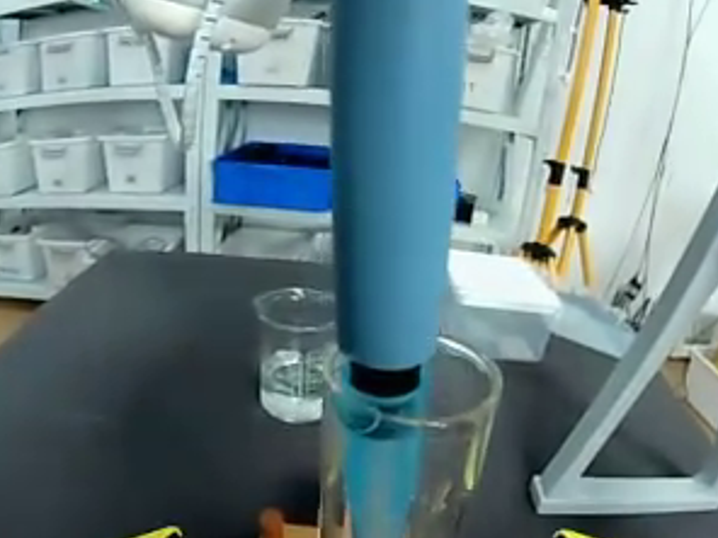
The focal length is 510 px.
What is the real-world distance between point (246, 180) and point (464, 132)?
1012mm

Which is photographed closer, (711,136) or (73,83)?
(73,83)

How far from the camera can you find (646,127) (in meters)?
2.135

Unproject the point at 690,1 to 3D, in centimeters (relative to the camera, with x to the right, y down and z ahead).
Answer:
(157.9, -141.5, 188.6)

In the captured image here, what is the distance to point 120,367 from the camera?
405 millimetres

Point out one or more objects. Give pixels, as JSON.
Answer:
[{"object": "test tube", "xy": [447, 522]}]

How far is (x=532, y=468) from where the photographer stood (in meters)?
0.335

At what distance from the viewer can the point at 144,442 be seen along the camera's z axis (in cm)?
32.2

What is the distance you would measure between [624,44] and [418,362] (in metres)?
2.538

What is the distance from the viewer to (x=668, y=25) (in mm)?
1945

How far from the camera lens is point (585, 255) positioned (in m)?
1.911

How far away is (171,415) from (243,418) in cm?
5.6

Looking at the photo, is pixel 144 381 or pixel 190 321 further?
pixel 190 321

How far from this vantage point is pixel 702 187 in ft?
7.323

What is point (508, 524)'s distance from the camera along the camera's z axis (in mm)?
282

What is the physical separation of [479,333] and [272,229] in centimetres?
177.4

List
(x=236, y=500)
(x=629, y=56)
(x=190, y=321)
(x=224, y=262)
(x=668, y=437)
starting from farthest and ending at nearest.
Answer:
(x=629, y=56), (x=224, y=262), (x=190, y=321), (x=668, y=437), (x=236, y=500)

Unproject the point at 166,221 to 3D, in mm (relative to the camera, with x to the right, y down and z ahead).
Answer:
(-811, -221, 2062)
